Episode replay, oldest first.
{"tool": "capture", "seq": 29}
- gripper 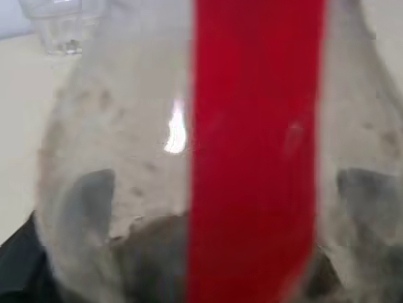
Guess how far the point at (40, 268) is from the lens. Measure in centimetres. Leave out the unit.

6.6

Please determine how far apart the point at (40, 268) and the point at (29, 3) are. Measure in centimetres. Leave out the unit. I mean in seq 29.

36.7

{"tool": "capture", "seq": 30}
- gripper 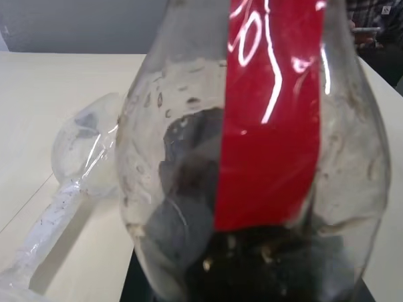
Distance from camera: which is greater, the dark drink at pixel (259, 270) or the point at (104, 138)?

point at (104, 138)

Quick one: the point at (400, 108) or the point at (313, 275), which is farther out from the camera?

point at (400, 108)

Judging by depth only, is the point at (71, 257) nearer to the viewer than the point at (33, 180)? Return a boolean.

true

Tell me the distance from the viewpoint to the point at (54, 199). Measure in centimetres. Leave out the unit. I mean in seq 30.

17.3

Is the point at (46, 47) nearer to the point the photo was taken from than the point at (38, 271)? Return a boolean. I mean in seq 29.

false

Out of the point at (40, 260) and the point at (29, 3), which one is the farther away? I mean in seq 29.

point at (29, 3)

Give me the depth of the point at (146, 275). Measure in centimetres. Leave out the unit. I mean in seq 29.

6.3

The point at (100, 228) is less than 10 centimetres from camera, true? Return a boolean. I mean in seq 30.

false

